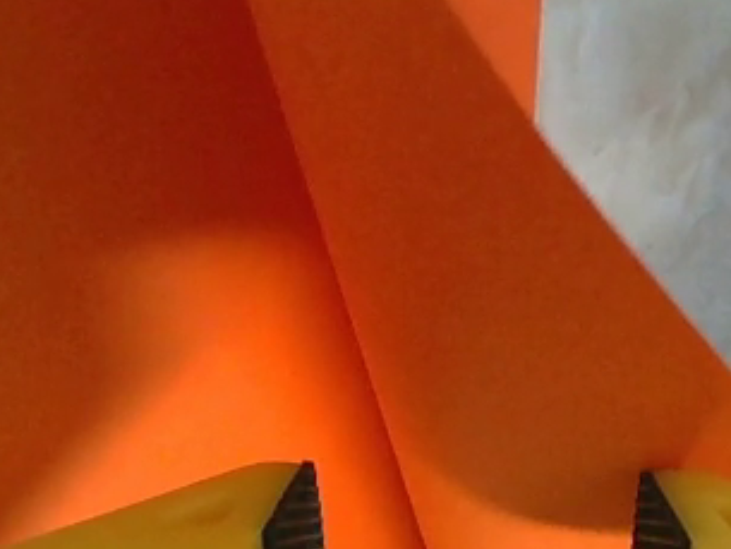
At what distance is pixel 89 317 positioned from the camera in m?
0.100

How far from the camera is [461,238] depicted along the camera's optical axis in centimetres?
8.1

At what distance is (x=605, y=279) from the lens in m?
0.081

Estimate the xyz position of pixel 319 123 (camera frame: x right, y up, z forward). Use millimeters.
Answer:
(-4, 13, 78)

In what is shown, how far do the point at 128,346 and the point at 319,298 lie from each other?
0.086 ft

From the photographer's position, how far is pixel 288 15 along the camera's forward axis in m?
0.073

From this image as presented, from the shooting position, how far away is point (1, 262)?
0.092 meters

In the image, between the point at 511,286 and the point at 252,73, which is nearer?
the point at 511,286

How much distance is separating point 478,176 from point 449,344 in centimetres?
1.8

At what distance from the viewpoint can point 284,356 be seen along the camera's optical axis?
0.120 m

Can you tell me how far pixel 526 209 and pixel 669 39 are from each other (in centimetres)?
10.6

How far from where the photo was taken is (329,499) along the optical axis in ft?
0.438

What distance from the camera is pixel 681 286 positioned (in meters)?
0.199

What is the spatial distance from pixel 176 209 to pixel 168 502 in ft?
0.104

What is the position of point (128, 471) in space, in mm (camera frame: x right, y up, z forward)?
(-26, -21, 109)

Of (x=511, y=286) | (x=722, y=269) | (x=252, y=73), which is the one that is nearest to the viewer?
(x=511, y=286)

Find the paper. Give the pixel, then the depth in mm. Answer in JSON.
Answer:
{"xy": [5, 65], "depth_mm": 86}
